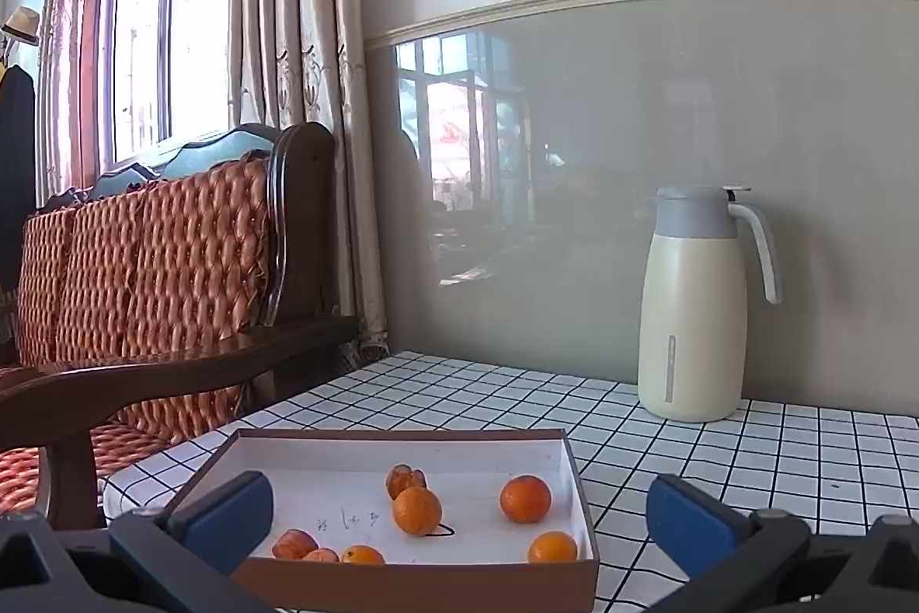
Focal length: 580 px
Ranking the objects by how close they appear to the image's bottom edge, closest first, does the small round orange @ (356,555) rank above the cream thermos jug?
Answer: yes
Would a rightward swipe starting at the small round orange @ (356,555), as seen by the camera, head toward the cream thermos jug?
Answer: yes
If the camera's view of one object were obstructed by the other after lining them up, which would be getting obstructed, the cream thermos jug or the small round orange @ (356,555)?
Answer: the cream thermos jug
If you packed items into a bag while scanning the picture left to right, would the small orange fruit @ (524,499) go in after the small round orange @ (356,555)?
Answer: yes
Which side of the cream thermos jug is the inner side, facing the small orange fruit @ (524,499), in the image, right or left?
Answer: left
